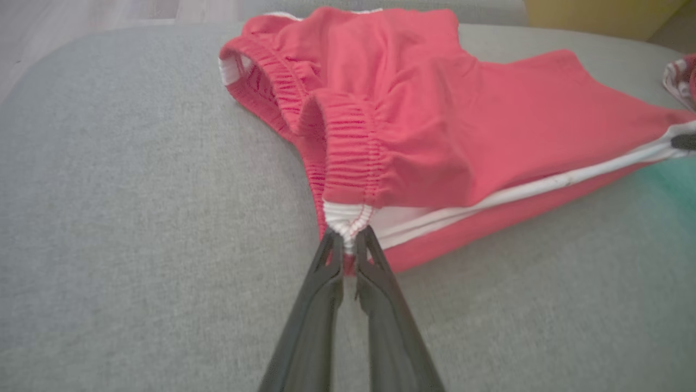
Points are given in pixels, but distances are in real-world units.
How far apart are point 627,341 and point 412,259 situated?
0.490 feet

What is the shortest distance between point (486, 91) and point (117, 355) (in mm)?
291

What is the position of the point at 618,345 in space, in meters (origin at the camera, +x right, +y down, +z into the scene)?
(0.161, 0.082, 0.148)

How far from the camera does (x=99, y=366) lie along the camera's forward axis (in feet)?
0.371

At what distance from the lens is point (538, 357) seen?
0.139 meters

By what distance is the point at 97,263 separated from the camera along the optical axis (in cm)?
13.4

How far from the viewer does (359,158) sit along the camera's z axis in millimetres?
96

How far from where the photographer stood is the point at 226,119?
0.623 feet

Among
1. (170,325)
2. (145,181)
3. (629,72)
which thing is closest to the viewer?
(170,325)

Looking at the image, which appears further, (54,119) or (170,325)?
(54,119)

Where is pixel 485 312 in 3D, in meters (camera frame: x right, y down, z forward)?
(0.076, 0.058, 0.145)

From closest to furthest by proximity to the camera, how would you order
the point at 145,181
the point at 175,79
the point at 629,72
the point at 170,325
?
the point at 170,325 → the point at 145,181 → the point at 175,79 → the point at 629,72

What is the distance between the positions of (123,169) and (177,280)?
0.285 feet

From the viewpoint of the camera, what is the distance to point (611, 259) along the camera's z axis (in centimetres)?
17.1

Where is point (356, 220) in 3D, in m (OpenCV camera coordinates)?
(0.003, 0.005, 0.098)

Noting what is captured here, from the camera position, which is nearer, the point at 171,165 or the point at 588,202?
the point at 171,165

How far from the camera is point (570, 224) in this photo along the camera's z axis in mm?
178

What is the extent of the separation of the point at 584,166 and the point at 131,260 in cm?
28.2

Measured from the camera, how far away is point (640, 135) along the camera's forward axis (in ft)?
0.641

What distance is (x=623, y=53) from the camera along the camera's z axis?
1.158 feet

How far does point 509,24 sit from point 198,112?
0.624 meters

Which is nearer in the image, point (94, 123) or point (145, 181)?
point (145, 181)

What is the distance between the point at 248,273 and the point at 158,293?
4.4cm
